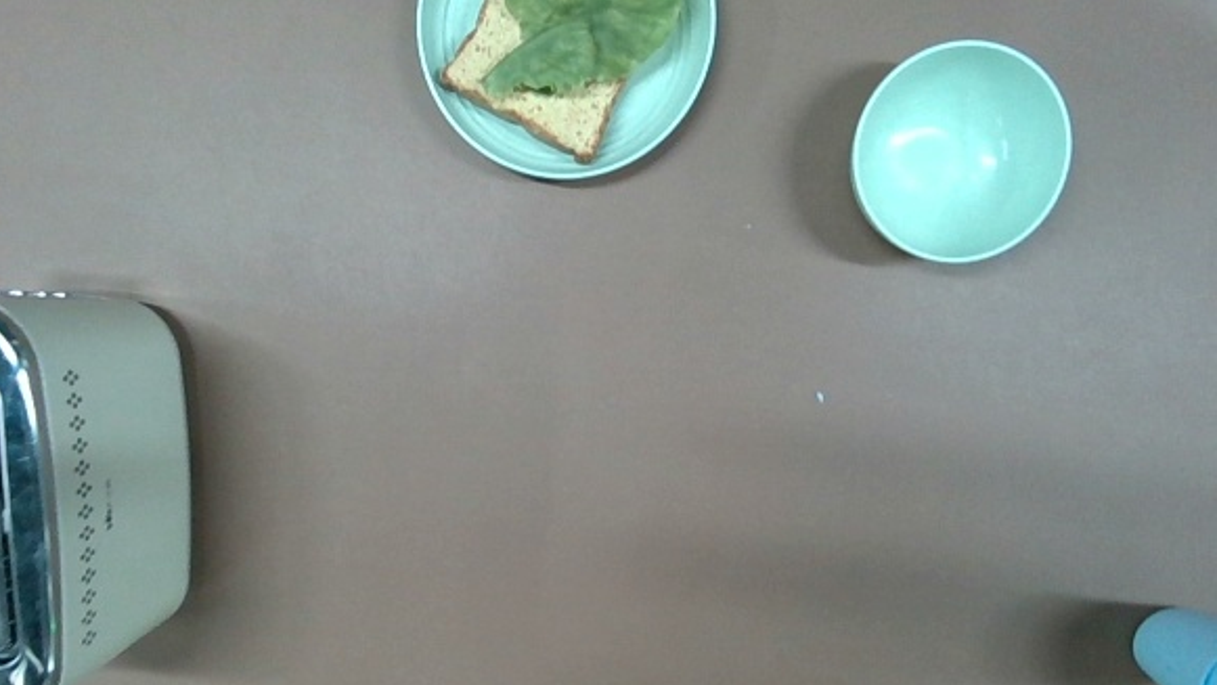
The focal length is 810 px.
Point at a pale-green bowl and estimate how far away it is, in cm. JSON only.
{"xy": [962, 139], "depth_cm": 54.1}
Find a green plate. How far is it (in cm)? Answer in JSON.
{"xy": [660, 93], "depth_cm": 55.3}
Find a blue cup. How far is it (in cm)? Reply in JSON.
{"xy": [1178, 637], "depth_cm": 55.8}
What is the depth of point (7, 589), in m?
0.454
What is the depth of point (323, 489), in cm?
61.8
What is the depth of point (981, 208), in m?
0.541
